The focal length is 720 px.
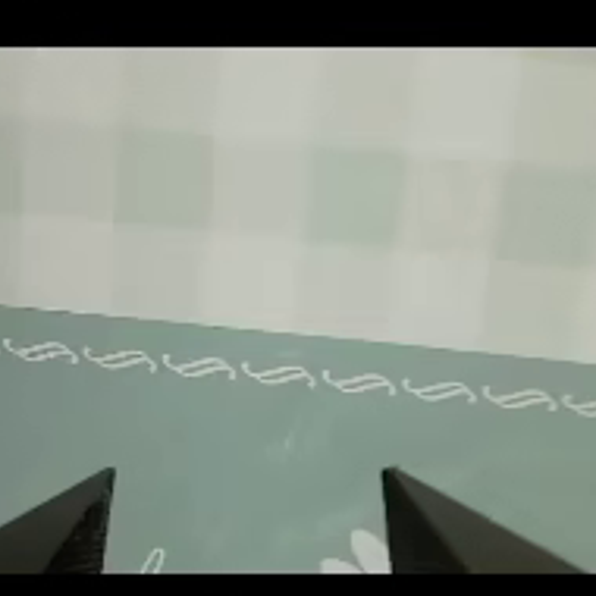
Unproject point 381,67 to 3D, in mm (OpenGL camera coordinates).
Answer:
(33, 92, -300)

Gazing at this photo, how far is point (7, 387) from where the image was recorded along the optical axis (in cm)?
31.1

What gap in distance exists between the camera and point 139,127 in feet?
0.98

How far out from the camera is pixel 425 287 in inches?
12.35

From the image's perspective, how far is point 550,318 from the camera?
318 millimetres

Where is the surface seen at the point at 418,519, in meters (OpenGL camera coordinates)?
(0.028, -0.051, -0.166)

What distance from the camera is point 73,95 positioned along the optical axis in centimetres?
29.6

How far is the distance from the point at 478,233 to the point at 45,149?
0.605 ft

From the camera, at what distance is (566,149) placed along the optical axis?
0.31 metres

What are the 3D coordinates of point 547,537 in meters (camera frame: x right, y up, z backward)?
(0.112, -0.108, -0.326)

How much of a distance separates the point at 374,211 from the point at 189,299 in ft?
0.28

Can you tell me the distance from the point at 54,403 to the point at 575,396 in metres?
0.23

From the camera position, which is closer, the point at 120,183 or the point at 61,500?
the point at 61,500

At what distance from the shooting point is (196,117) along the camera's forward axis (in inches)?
11.79

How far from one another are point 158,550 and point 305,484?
0.08 meters

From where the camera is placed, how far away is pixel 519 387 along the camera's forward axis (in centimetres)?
32.1

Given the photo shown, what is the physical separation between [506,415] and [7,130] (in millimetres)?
245

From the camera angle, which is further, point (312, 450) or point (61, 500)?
point (312, 450)

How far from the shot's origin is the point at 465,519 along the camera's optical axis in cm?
15.8

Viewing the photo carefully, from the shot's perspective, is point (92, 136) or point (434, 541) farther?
point (92, 136)

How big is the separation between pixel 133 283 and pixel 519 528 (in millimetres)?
204
